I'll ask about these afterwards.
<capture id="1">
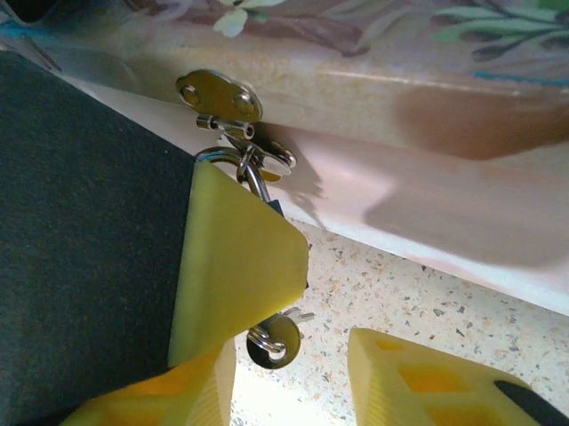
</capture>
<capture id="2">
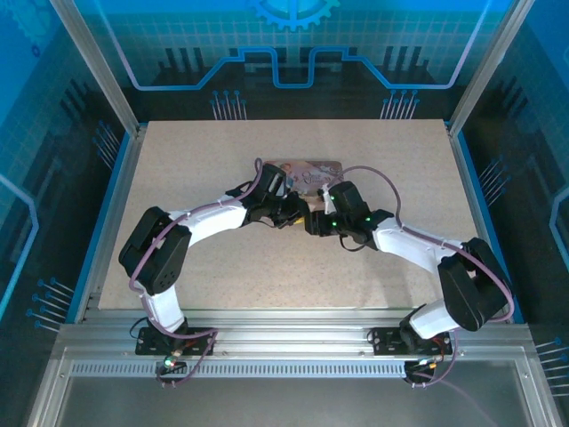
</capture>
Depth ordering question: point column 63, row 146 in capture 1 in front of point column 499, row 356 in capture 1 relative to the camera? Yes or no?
Yes.

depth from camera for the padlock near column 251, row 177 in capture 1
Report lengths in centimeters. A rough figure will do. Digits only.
10

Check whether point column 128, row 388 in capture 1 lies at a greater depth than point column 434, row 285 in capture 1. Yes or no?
No.

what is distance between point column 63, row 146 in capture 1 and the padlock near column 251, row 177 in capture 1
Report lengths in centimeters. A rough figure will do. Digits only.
6

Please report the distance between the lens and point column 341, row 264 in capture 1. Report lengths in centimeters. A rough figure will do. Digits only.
18

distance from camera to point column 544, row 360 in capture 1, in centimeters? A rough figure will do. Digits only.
14

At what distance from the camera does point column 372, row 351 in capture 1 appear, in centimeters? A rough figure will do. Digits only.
8

